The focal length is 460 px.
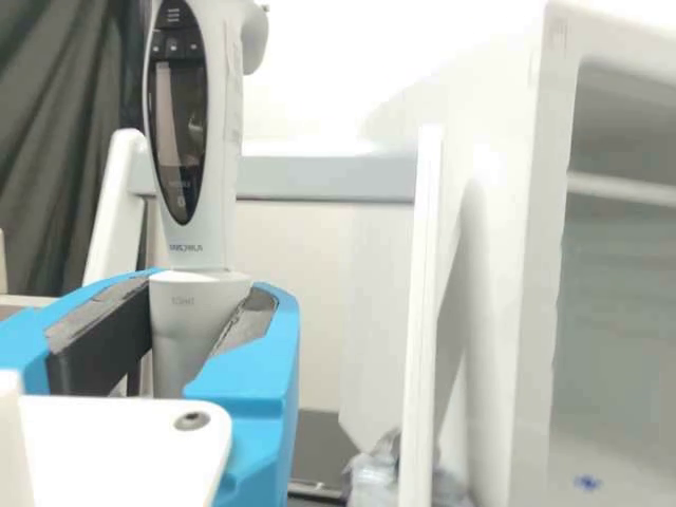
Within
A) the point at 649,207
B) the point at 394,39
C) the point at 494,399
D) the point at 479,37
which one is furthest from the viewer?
the point at 394,39

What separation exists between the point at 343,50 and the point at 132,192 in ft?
2.852

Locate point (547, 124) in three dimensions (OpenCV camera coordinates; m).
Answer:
(0.143, -0.090, 0.324)

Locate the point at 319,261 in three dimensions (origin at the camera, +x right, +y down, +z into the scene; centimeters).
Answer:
(-5.8, 2.1, 117.0)

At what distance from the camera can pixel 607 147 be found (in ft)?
1.849

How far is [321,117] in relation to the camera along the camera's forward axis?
1.154m

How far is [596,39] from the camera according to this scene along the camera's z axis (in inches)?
13.14

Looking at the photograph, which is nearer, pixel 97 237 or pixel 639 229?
pixel 97 237

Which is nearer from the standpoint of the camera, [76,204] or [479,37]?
[479,37]

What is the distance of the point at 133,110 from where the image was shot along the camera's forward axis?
122.9 centimetres

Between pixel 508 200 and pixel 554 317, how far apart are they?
0.091 m

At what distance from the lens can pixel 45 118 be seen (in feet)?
3.508

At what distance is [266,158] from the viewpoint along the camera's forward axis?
1.269 feet

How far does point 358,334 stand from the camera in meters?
0.602

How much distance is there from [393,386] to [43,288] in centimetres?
100.5

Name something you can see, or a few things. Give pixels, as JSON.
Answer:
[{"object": "pipette", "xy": [218, 170]}]

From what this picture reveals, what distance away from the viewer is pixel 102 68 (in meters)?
1.169

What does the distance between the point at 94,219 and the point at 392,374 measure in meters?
1.047
